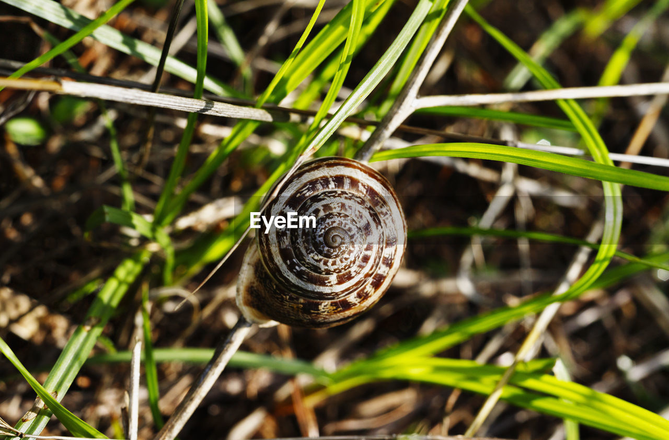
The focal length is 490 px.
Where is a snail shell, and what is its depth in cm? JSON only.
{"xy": [325, 249], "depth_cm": 5.6}
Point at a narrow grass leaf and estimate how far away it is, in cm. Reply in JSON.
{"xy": [234, 361], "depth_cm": 7.3}
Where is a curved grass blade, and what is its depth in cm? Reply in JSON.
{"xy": [607, 191], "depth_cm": 6.4}
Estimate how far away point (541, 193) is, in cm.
10.2
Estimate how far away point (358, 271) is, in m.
0.057
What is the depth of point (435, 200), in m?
0.104
